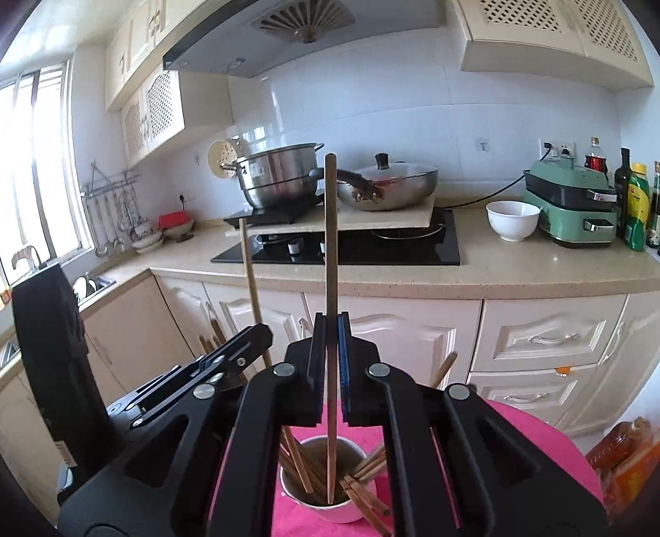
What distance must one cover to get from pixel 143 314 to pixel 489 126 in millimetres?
1605

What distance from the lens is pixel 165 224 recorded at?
1.324 m

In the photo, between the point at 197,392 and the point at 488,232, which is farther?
the point at 488,232

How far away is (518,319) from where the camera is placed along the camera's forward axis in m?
0.419

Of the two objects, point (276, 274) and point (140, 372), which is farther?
point (140, 372)

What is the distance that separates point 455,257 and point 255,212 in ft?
1.981

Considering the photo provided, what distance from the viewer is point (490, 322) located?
449 mm

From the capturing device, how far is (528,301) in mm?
392

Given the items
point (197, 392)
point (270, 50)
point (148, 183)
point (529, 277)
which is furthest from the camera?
point (148, 183)

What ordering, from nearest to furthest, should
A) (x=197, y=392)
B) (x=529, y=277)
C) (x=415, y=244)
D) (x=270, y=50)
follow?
(x=197, y=392)
(x=529, y=277)
(x=415, y=244)
(x=270, y=50)

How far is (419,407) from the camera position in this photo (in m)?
0.063

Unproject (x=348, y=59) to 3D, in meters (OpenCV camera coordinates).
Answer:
(0.075, -0.838, 0.777)

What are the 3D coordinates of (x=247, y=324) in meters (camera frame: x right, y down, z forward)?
(-0.268, 0.184, 0.789)

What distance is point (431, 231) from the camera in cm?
67.3

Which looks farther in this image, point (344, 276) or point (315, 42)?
point (315, 42)

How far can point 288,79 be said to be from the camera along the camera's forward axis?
90.6 cm

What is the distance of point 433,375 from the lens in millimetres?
580

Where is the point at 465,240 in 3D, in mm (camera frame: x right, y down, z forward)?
(350, -68, 596)

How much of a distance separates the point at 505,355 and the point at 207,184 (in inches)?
63.17

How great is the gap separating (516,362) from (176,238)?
168.7 centimetres

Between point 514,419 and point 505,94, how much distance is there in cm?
100.6

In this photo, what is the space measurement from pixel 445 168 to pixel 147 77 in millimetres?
1556

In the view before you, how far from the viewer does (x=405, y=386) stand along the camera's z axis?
2.84 inches
